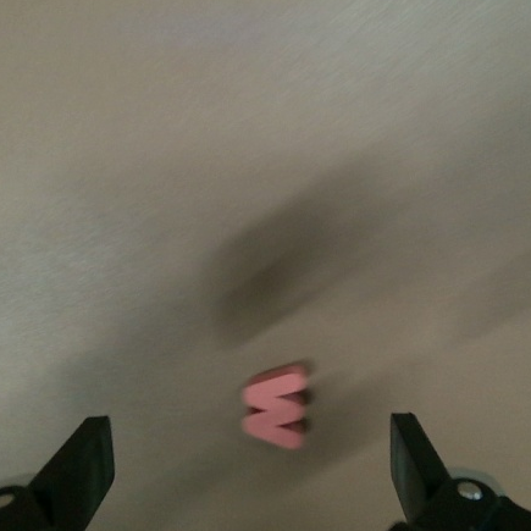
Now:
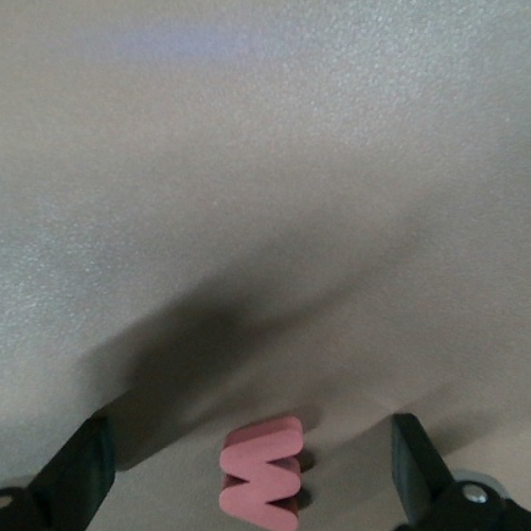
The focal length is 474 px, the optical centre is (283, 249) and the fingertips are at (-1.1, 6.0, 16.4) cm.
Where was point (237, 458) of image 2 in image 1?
[255, 394]
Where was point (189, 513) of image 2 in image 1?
[216, 433]
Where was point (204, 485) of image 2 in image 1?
[228, 411]
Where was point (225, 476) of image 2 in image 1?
[245, 407]
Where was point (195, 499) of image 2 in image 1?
[221, 422]
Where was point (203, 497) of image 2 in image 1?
[227, 420]
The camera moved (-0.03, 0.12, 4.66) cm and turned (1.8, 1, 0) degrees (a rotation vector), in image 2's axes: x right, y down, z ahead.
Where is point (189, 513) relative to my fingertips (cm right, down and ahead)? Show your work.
In image 1: (216, 433)
Lens distortion: small
Corrected for the turn = (216, 433) rotated by (-1.8, -1, 0) degrees = (207, 451)
Shift in y = 451 - 513 = -62 px
Pixels from centre = 451 - 249 = 202 px
Depth = (focal length * move down - pixels from centre * move ahead) / shift = (474 * 0.12 - 202 * 4.66) / (-62) = (56.88 - 941.32) / (-62) = -884.44 / (-62) = 14.3 cm
Right of the camera = (x - centre x) * depth / focal length = (189 - 283) * 14.3 / 474 = -2.8 cm
Down from the camera = (y - centre y) * depth / focal length = (513 - 249) * 14.3 / 474 = 8.0 cm
From the fingertips = (right, down, depth) - fingertips = (-2.8, 8.0, 14.3) - (-1.1, 6.0, 16.4) = (-1.7, 2.0, -2.1) cm
If I closed now, would that point be between the fingertips? maybe
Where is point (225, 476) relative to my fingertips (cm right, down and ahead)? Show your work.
In image 1: (245, 407)
Lens distortion: small
Corrected for the turn = (245, 407) rotated by (-1.8, -1, 0) degrees = (236, 424)
Shift in y = 424 - 476 = -52 px
Pixels from centre = 424 - 249 = 175 px
Depth = (focal length * move down - pixels from centre * move ahead) / shift = (474 * 0.12 - 175 * 4.66) / (-52) = (56.88 - 815.5) / (-52) = -758.62 / (-52) = 14.6 cm
Right of the camera = (x - centre x) * depth / focal length = (225 - 283) * 14.6 / 474 = -1.8 cm
Down from the camera = (y - centre y) * depth / focal length = (476 - 249) * 14.6 / 474 = 7.0 cm
From the fingertips = (right, down, depth) - fingertips = (-1.8, 7.0, 14.6) - (-1.1, 6.0, 16.4) = (-0.7, 1.0, -1.8) cm
If I closed now, would that point be between the fingertips? yes
